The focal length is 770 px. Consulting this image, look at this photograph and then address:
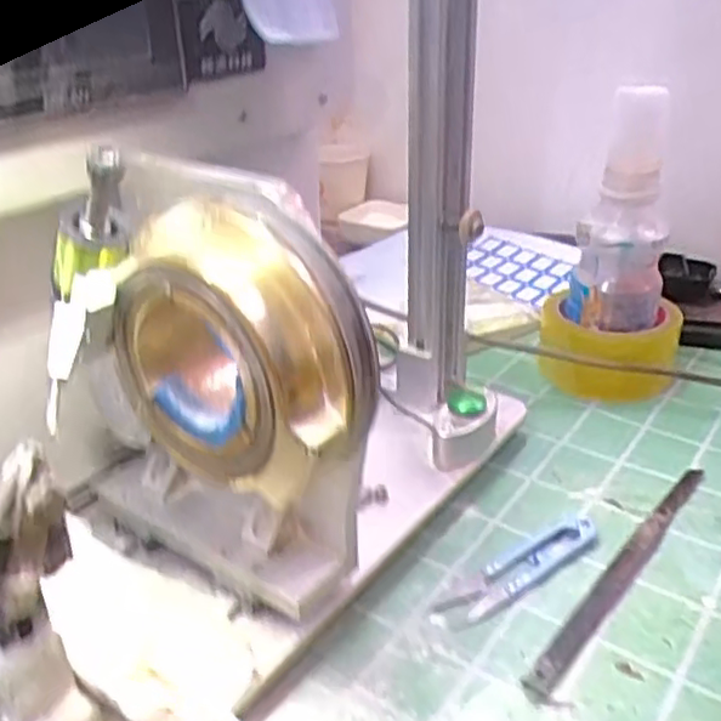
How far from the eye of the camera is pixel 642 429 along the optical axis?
511mm

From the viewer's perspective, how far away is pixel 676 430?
51.7 cm

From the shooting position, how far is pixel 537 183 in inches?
41.92

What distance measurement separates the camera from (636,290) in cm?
54.5

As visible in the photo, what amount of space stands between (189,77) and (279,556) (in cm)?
23.8

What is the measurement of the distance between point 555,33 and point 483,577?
0.576 metres

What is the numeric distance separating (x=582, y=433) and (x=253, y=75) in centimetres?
30.2

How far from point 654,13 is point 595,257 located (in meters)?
0.326

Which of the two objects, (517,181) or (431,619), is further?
(517,181)

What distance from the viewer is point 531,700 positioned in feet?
1.092

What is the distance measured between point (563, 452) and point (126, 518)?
0.269 m

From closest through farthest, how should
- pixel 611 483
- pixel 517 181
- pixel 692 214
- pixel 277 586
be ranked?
pixel 277 586 → pixel 611 483 → pixel 692 214 → pixel 517 181

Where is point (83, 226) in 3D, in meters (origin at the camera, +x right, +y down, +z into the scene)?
(-0.110, -0.053, 0.305)

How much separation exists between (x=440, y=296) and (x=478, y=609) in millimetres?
196

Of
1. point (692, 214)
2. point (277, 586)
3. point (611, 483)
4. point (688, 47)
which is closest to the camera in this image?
point (277, 586)

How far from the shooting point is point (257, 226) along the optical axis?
276 mm

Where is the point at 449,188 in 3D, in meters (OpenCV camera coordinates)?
(0.052, -0.099, 0.445)

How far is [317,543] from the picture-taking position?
0.362 meters

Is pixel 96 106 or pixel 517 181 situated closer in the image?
pixel 96 106

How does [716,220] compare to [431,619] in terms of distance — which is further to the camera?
[716,220]

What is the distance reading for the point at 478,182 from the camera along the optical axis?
106.8 centimetres

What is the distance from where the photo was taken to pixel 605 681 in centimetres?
34.0

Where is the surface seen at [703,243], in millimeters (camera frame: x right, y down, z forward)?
(305, -104, 685)
